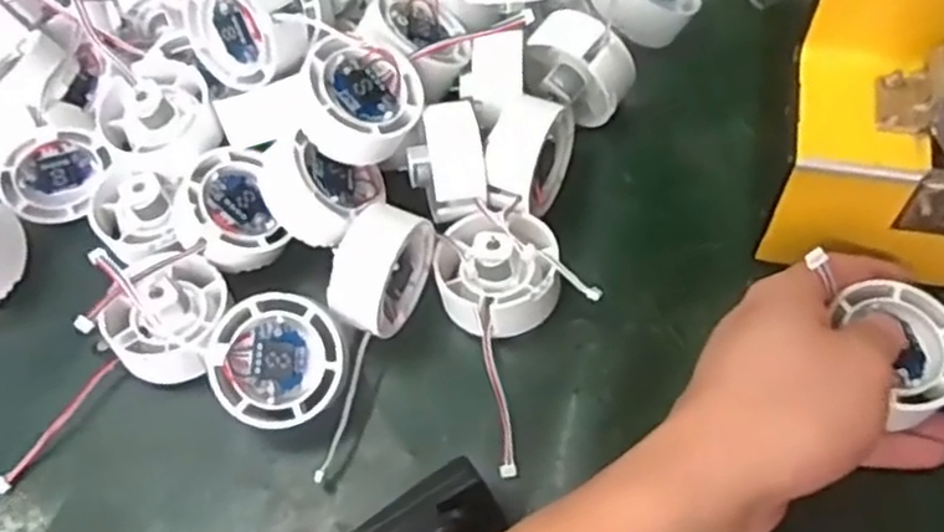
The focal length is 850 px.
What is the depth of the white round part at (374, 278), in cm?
36.7
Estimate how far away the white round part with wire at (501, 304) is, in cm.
36.0
